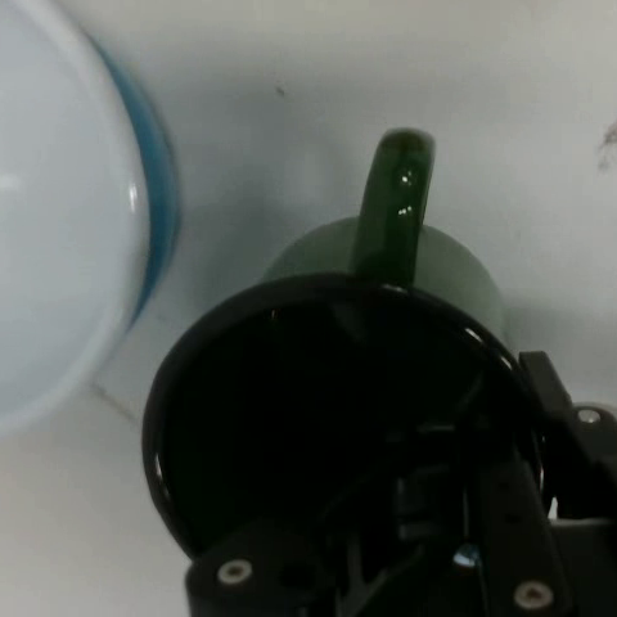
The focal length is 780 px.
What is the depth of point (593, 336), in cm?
28.1
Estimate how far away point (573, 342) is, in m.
0.28
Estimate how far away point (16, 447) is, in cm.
32.9
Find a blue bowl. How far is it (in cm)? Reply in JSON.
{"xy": [46, 219], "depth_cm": 28.6}
